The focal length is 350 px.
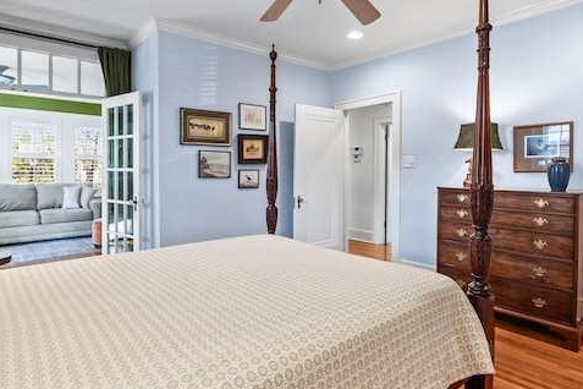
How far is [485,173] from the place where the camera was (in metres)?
1.56

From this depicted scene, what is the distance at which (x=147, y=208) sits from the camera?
3.72 m

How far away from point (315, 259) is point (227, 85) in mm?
2750

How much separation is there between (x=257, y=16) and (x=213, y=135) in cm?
130

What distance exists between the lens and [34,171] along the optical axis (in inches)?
274

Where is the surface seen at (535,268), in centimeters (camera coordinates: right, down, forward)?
(181, 54, 259)

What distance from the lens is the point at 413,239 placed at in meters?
3.92

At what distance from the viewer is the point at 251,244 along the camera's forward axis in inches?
86.0

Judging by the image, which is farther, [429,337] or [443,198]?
[443,198]

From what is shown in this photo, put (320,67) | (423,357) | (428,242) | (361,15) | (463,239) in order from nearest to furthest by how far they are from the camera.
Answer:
(423,357), (361,15), (463,239), (428,242), (320,67)

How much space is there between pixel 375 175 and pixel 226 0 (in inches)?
149

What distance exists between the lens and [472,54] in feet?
11.0

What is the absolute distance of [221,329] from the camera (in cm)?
104

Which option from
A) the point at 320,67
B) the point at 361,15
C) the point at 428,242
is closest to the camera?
the point at 361,15

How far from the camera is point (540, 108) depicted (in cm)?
292

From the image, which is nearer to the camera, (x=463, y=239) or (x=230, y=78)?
(x=463, y=239)

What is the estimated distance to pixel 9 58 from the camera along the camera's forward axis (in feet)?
11.7

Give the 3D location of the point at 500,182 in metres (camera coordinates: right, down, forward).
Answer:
(1.94, -0.11, 3.21)

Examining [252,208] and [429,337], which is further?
[252,208]

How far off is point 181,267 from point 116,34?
3.24m

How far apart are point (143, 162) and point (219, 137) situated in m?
0.81

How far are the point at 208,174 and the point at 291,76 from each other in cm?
168

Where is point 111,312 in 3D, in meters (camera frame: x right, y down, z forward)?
(-0.56, 0.37, 1.17)
